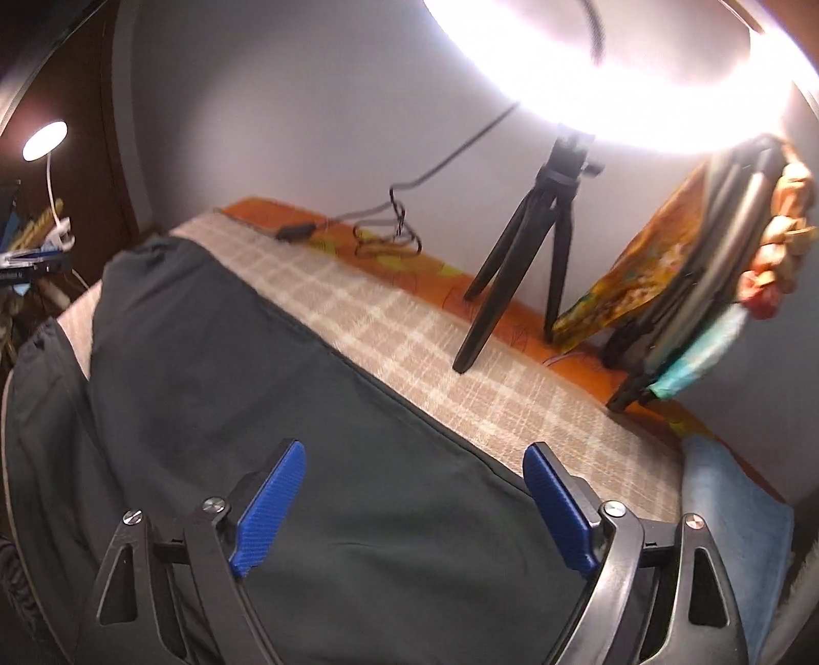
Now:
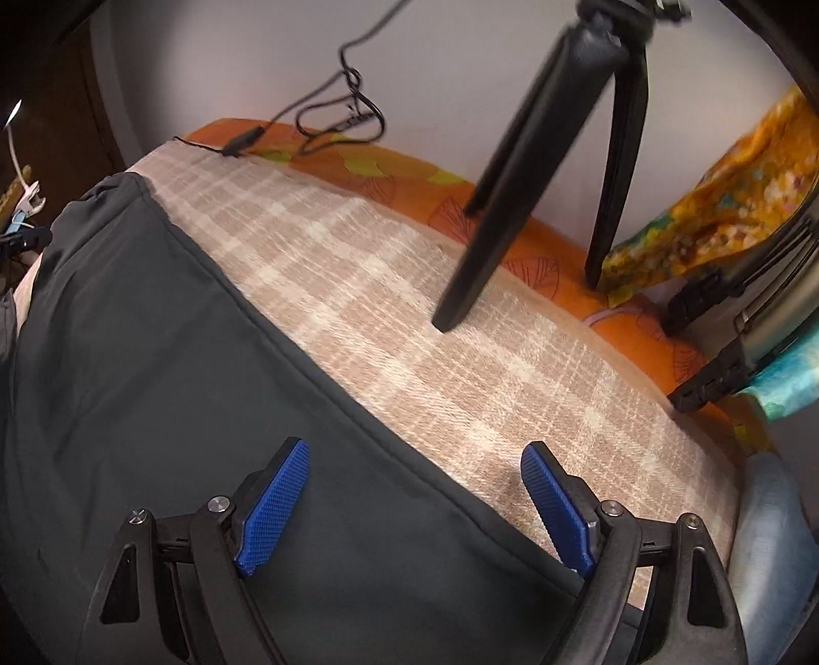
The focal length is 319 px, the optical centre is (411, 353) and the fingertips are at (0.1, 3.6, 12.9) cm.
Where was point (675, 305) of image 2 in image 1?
[609, 346]
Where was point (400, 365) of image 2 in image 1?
[438, 392]
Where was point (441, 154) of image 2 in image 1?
[444, 253]
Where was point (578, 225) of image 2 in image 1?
[538, 303]
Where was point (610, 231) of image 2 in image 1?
[556, 307]
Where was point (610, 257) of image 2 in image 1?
[557, 322]
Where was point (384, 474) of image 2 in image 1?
[440, 445]
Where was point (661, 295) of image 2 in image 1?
[600, 341]
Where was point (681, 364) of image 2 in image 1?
[617, 384]
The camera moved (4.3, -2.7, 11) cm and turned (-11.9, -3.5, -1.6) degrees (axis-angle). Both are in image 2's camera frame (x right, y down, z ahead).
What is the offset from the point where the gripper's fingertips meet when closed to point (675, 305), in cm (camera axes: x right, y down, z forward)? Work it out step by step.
Match in image 1: (609, 346)
Lens distortion: too large to triangulate
Depth by eye ≈ 16.6 cm
Right of the camera ≈ 18.8 cm
Down from the camera ≈ -3.5 cm
Offset = (right, down, depth) - fingertips = (18.8, -3.5, 16.6) - (0.1, 3.6, 12.9) = (18.7, -7.1, 3.7) cm
Between the fingers? no
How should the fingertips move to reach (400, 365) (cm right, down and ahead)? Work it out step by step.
Match in image 1: (438, 392)
Lens distortion: small
Without the rotation = (438, 392) rotated by (11.9, 3.5, 1.6) degrees = (457, 327)
Parallax in x = 457 - 400 = 57 px
Pixels from centre = 457 - 411 = 46 px
Depth = (focal length · move right - pixels from centre · move ahead) / parallax = (319 · 4.3 - 46 · 11) / 57 = (1371.7 - 506) / 57 = 865.7 / 57 = 15.2 cm
Right of the camera = (x - centre x) · depth / focal length = (400 - 411) · 15.2 / 319 = -0.5 cm
Down from the camera = (y - centre y) · depth / focal length = (365 - 353) · 15.2 / 319 = 0.6 cm
Offset = (right, down, depth) - fingertips = (-0.5, 0.6, 15.2) - (0.1, 3.6, 12.9) = (-0.6, -3.0, 2.3) cm
Between the fingers? no
